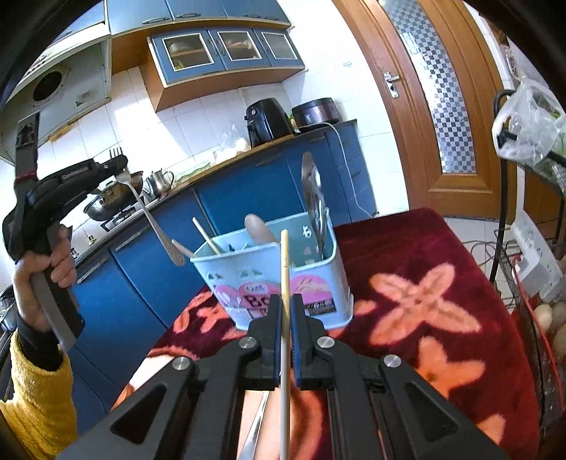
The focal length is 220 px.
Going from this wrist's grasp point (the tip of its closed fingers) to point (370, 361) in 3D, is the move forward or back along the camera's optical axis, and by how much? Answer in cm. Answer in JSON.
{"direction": "back", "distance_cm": 6.1}

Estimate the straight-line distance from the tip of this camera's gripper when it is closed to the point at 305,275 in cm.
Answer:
10.7

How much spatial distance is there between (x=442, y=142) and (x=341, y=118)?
0.726m

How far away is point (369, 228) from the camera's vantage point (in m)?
0.444

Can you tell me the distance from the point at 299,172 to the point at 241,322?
0.900 metres

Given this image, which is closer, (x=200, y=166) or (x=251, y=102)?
(x=200, y=166)

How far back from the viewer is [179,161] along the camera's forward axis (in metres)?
1.112

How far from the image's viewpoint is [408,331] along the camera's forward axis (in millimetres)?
208

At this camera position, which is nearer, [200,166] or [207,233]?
[207,233]

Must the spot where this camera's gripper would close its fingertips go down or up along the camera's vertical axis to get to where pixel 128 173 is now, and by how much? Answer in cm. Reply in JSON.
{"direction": "up", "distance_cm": 12.7}

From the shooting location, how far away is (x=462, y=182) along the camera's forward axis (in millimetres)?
1000

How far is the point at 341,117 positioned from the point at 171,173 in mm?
1241

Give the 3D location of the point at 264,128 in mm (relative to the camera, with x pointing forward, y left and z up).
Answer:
(1118, 110, 676)

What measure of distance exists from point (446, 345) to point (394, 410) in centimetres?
19.0

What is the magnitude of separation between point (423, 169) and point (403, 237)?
1169mm

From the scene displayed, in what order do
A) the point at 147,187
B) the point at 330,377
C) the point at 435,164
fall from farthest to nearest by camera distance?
the point at 435,164 > the point at 147,187 > the point at 330,377

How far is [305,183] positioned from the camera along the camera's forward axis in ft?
0.783

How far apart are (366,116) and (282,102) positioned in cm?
70.8

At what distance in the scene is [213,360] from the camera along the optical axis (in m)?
0.068

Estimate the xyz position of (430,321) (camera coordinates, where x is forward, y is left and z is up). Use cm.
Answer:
(20.3, -17.5, -9.0)

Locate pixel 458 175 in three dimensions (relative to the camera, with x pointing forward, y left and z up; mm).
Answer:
(995, -1115, 449)

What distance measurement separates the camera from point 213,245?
1.055 ft

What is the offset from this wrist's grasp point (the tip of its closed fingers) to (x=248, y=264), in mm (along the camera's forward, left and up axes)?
(114, 41, 16)

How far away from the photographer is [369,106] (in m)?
1.183

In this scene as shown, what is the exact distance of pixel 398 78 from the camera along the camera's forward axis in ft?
2.921

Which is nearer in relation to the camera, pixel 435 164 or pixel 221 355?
pixel 221 355

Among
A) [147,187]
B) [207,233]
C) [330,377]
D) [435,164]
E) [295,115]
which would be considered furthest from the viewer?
[295,115]
